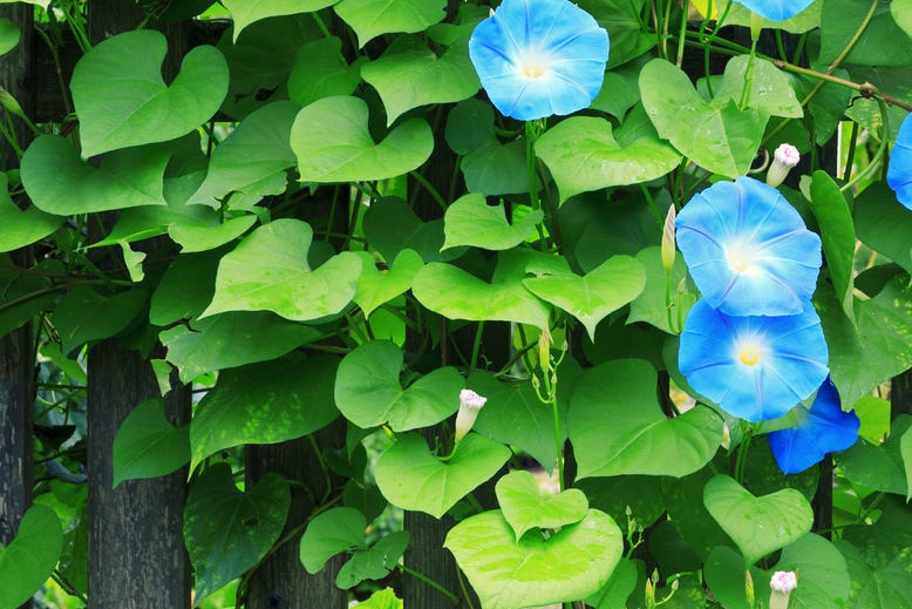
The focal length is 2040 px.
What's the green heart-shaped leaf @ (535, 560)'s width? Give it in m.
0.097 m

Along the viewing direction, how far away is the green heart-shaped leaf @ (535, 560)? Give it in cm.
109.7 cm

